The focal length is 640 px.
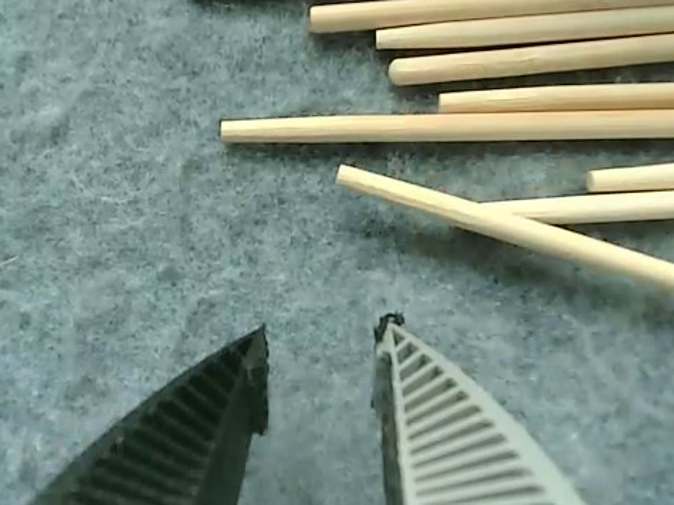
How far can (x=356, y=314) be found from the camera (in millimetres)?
134

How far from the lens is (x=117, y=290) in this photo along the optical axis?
135 mm

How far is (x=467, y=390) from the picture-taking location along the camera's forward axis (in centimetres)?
11.0

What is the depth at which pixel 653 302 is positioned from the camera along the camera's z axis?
13.5cm

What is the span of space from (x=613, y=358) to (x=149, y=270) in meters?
0.10

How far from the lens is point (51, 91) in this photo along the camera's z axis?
139 mm

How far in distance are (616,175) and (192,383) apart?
92 millimetres

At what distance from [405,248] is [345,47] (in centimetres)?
4.6

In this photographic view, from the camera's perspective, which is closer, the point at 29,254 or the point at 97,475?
the point at 97,475

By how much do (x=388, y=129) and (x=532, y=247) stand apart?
0.04 m

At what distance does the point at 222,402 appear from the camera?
102mm

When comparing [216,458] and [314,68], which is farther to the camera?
[314,68]

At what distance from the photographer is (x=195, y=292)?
135mm

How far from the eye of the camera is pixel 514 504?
0.286ft

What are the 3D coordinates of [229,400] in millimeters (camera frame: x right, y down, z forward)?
(-17, 24, 102)

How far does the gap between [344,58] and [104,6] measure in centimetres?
5.5

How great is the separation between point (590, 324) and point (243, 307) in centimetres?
7.1

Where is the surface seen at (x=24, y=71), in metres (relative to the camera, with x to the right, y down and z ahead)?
(-0.070, -0.040, 0.139)

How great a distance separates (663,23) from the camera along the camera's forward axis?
0.444 feet

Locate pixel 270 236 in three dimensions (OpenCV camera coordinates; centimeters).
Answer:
(-1.4, -0.3, 13.6)
